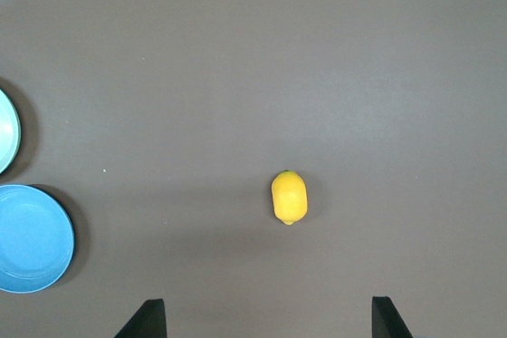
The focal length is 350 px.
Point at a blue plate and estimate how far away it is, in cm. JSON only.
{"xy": [37, 236], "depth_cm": 63.1}
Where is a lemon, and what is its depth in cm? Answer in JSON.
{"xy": [288, 188], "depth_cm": 57.1}
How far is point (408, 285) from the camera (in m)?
0.641
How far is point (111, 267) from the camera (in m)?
0.647
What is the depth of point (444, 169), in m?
0.619
